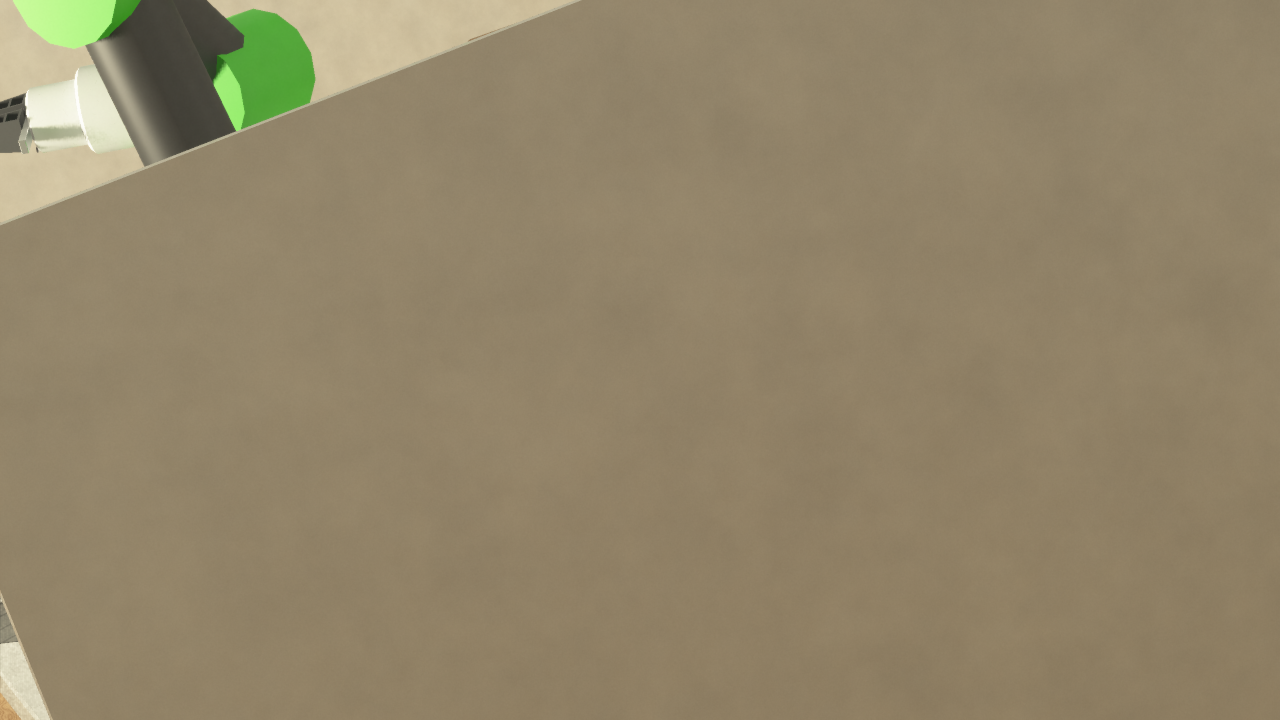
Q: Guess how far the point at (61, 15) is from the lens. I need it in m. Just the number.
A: 2.70
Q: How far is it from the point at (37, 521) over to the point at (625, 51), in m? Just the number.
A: 0.41
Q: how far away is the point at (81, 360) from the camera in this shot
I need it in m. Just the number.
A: 1.81
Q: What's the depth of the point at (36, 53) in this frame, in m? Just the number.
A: 5.70
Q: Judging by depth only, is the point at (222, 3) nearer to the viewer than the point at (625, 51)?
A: No.
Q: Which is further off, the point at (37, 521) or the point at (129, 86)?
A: point at (129, 86)
